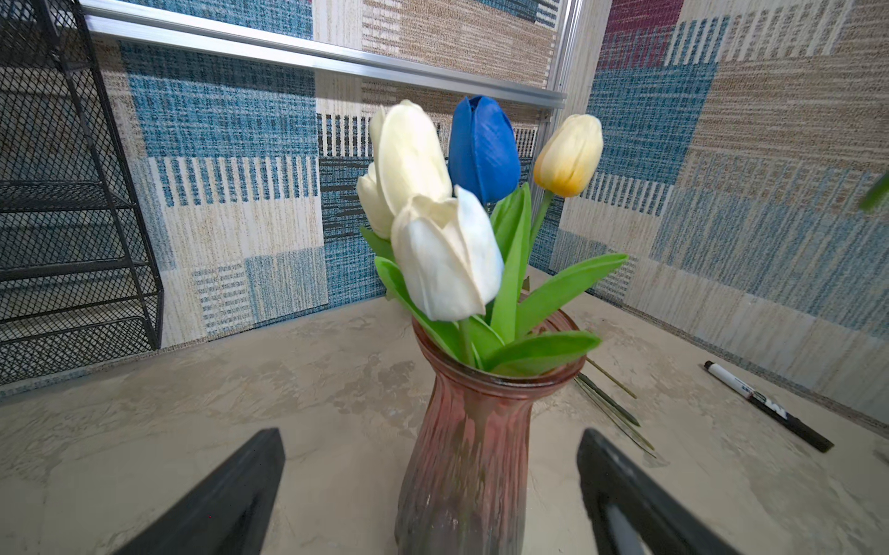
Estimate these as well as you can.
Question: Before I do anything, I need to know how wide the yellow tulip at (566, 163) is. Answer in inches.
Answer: 1.2 inches

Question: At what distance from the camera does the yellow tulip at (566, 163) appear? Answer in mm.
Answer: 176 millimeters

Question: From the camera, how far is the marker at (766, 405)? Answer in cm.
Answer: 43.1 centimeters

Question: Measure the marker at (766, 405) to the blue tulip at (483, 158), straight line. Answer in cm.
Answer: 58.3 centimeters

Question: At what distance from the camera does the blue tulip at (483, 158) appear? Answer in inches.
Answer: 5.1 inches

